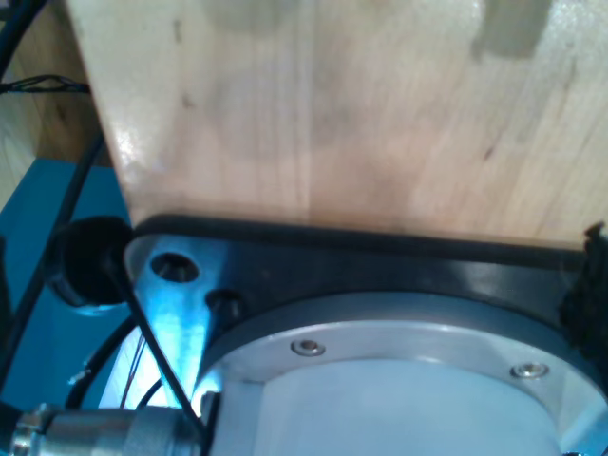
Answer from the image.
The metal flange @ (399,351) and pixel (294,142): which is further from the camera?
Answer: The metal flange @ (399,351) sits farther back.
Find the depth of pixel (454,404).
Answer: It's roughly 13.2 cm from the lens.
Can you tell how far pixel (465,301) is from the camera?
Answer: Approximately 13.3 cm.
